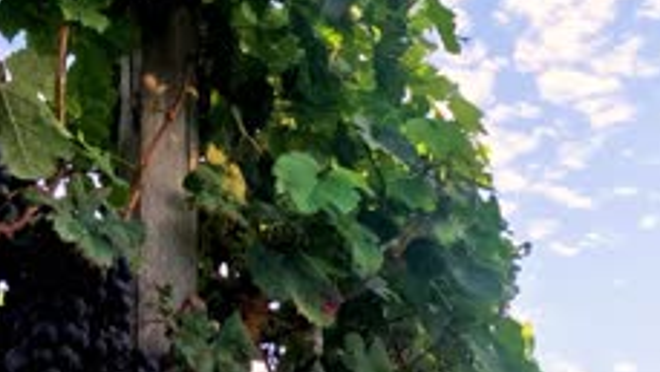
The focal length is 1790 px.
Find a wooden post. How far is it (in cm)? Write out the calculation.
Position in the image: (165, 165)
Edge pixels: (162, 353), (171, 7)
Size in the image = sqrt((171 - 162)^2 + (353 - 7)^2) = 346 px
Real size: about 25.6 cm
Distance from the camera = focal length * real size / size in the image = 1790 * 25.6 / 346 = 132.4 cm
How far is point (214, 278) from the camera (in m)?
1.38
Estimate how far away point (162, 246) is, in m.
1.28
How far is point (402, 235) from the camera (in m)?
1.46
